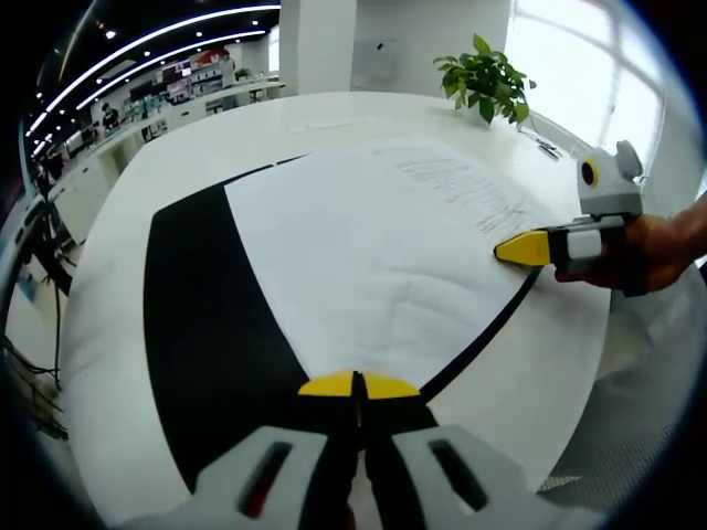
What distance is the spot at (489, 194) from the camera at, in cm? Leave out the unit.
25.6
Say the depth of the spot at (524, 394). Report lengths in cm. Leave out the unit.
11.0
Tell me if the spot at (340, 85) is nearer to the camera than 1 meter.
No.
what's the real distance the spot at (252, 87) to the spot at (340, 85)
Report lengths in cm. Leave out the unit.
121.6
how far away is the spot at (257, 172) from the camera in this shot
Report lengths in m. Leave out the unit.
0.270
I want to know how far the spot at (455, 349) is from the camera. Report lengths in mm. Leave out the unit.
131
